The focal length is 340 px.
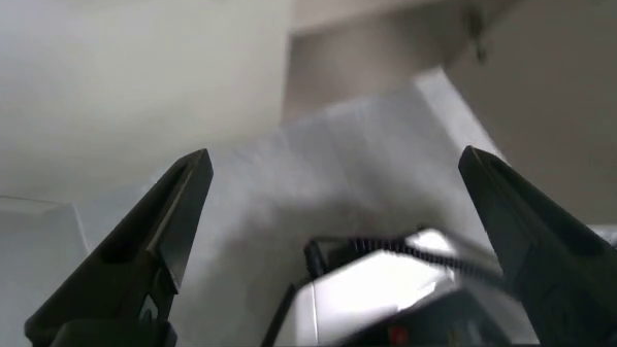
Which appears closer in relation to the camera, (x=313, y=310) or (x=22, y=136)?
(x=22, y=136)

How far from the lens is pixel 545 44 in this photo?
0.497 metres

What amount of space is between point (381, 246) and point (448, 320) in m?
0.155

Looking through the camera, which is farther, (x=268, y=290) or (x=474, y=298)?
(x=268, y=290)

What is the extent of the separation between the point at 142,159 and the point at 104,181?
0.091m

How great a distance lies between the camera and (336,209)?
29.60 inches

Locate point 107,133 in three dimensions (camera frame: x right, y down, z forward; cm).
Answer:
(-23.3, -4.7, 39.1)

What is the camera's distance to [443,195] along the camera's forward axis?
79.0cm

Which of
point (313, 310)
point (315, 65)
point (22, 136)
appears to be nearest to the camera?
point (22, 136)

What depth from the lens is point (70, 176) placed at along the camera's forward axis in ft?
1.550

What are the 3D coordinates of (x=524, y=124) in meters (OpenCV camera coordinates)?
(0.389, -0.089, 0.596)

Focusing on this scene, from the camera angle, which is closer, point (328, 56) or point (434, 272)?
point (434, 272)

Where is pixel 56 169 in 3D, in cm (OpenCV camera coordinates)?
(-32.5, -0.5, 43.2)

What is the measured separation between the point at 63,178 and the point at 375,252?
0.457 metres

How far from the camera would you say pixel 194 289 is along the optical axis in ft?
2.259

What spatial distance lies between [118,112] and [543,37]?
588 millimetres

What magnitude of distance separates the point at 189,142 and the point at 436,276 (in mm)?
431

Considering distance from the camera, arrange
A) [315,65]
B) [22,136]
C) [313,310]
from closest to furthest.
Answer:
[22,136] → [313,310] → [315,65]

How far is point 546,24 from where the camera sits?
0.483m

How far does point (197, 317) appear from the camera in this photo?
26.89 inches

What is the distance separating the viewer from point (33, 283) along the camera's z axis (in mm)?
505

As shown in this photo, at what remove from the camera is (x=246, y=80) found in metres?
0.401

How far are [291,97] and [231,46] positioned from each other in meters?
0.329
